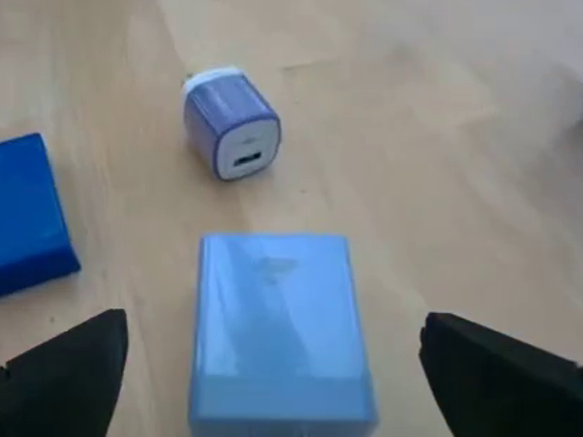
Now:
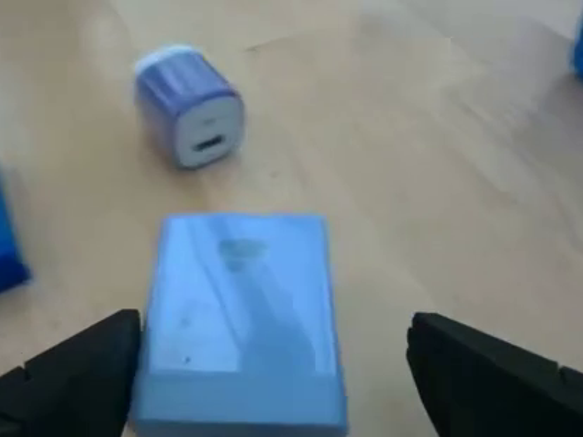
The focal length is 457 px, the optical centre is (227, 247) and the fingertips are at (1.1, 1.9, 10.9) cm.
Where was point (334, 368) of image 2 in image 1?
[362, 371]
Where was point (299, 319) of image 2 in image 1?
[327, 329]
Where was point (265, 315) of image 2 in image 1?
[296, 326]
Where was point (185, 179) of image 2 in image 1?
[223, 188]
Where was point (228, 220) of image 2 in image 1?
[266, 238]
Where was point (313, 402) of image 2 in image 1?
[345, 400]
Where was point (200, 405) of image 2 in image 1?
[244, 403]
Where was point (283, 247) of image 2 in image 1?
[313, 266]
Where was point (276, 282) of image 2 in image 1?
[307, 297]
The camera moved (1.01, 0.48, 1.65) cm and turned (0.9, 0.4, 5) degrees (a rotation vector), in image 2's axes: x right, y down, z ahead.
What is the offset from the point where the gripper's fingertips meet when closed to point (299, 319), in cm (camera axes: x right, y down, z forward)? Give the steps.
In image 1: (327, 329)
Lens distortion: small
Without the rotation = (327, 329) rotated by (-0.9, -0.4, -5) degrees = (331, 327)
Disparity in x = 331 − 299 = 32 px
Pixels from centre = 331 − 227 = 104 px
Depth = (focal length × move right − pixels from centre × move ahead) ÷ disparity = (457 × 1.01 − 104 × 1.65) ÷ 32 = (461.57 − 171.6) ÷ 32 = 289.97 ÷ 32 = 9.1 cm
Right of the camera = (x − centre x) × depth ÷ focal length = (299 − 227) × 9.1 ÷ 457 = 1.4 cm
Down from the camera = (y − centre y) × depth ÷ focal length = (319 − 247) × 9.1 ÷ 457 = 1.4 cm
From the fingertips = (right, down, depth) − fingertips = (1.4, 1.4, 9.1) − (1.1, 1.9, 10.9) = (0.3, -0.5, -1.8) cm
Between the fingers? maybe
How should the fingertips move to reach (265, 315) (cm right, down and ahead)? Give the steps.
In image 1: (296, 326)
Lens distortion: small
Without the rotation = (296, 326) rotated by (-0.9, -0.4, -5) degrees = (300, 327)
Disparity in x = 300 − 265 = 35 px
Pixels from centre = 300 − 227 = 73 px
Depth = (focal length × move right − pixels from centre × move ahead) ÷ disparity = (457 × 1.01 − 73 × 1.65) ÷ 35 = (461.57 − 120.45) ÷ 35 = 341.12 ÷ 35 = 9.7 cm
Right of the camera = (x − centre x) × depth ÷ focal length = (265 − 227) × 9.7 ÷ 457 = 0.8 cm
Down from the camera = (y − centre y) × depth ÷ focal length = (315 − 247) × 9.7 ÷ 457 = 1.4 cm
From the fingertips = (right, down, depth) − fingertips = (0.8, 1.4, 9.7) − (1.1, 1.9, 10.9) = (-0.3, -0.5, -1.2) cm
Between the fingers? yes
